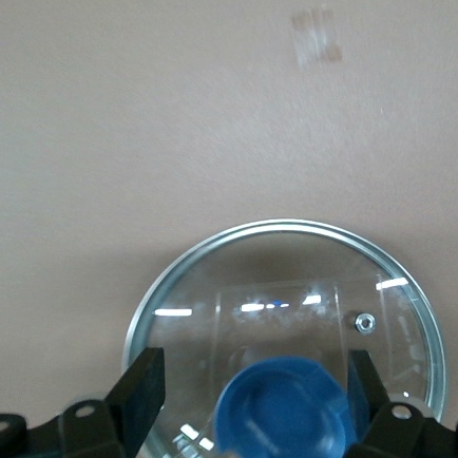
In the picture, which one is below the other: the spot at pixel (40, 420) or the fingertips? The spot at pixel (40, 420)
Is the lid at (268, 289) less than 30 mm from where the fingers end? Nope
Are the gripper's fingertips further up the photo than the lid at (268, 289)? Nope
